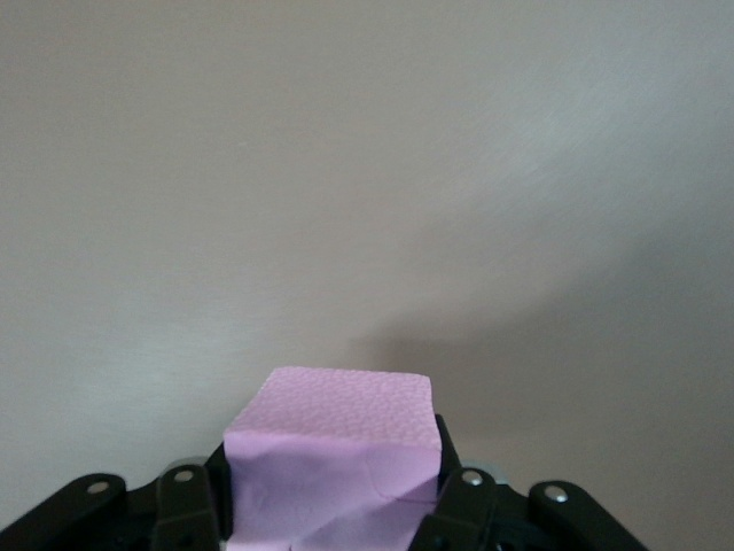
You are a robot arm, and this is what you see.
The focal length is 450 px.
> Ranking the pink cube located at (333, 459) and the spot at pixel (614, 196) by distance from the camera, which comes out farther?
the spot at pixel (614, 196)
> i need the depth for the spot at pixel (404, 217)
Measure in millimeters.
243 mm
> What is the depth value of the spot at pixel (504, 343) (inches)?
9.5 in
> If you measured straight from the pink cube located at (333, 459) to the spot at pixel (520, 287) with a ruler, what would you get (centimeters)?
16.0 cm
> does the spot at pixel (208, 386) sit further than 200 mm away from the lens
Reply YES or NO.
YES
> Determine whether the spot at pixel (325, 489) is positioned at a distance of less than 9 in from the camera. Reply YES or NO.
YES
